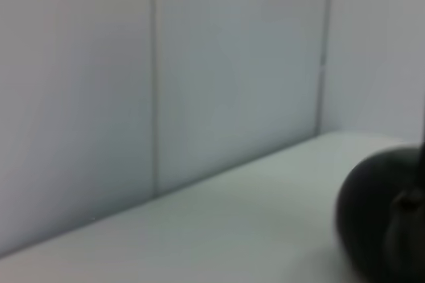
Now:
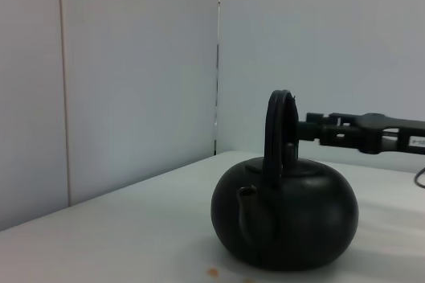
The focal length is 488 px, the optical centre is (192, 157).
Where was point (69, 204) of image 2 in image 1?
[155, 195]
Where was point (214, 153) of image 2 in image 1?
[317, 133]
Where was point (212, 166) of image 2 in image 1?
[318, 151]
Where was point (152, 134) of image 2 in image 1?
[248, 113]
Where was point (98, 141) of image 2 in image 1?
[187, 121]
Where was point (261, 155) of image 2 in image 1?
[378, 137]
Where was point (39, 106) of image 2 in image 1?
[120, 82]
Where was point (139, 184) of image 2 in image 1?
[233, 171]
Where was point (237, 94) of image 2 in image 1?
[349, 64]
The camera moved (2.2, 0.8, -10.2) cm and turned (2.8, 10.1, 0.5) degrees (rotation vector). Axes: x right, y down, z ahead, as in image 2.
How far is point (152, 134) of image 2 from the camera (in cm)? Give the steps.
In image 1: (248, 113)
Lens distortion: small
Without the rotation = (248, 113) rotated by (-2.8, -10.1, -0.5) degrees = (161, 137)
Parallax in x = 161 - 152 = 9 px, too small to triangulate
Depth by eye: about 76.2 cm
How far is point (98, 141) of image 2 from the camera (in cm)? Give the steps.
In image 1: (187, 121)
Lens distortion: small
Without the rotation = (187, 121) rotated by (-2.8, -10.1, -0.5) degrees = (100, 145)
Parallax in y = 145 - 141 = 4 px, too small to triangulate
Depth by eye: about 65.7 cm
